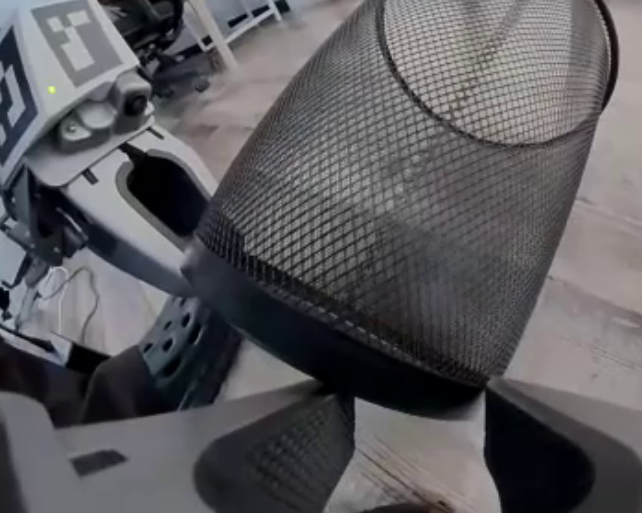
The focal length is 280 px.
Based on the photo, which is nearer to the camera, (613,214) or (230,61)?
(613,214)

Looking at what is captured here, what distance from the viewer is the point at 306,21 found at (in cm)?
106.6

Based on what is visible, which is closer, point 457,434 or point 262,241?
point 262,241

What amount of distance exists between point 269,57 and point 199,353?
40.24 inches

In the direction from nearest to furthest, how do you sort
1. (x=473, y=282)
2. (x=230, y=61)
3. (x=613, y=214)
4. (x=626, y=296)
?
(x=473, y=282), (x=626, y=296), (x=613, y=214), (x=230, y=61)

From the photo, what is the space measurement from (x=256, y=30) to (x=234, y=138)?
4.300 ft

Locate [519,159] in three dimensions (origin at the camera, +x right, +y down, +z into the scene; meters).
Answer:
(0.075, -0.040, 0.086)

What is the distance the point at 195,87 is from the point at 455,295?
4.618 feet

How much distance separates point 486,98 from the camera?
8.7 centimetres

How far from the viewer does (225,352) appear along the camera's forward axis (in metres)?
0.327

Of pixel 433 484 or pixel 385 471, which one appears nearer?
pixel 433 484

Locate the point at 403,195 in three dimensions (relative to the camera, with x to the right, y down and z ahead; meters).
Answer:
(0.028, -0.022, 0.093)

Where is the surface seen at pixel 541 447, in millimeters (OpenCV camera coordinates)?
(59, 59, 54)

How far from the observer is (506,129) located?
86 mm

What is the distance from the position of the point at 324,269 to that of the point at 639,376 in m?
0.252

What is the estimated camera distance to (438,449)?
0.183 metres

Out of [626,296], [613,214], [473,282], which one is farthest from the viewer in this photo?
[613,214]

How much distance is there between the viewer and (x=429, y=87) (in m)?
0.093

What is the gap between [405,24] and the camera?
0.099 metres

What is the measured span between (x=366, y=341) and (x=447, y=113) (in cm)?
9.0

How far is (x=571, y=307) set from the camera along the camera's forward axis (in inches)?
6.53

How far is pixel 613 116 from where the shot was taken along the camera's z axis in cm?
20.0

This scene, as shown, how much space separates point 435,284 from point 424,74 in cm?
8.4
